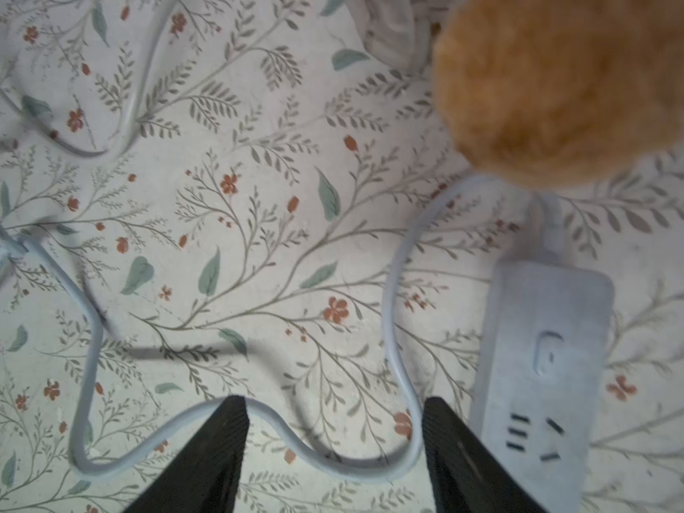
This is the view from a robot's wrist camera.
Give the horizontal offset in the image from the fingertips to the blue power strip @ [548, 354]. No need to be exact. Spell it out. ninety-nine millimetres to the right
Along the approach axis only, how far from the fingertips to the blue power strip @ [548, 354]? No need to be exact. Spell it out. thirty-seven millimetres
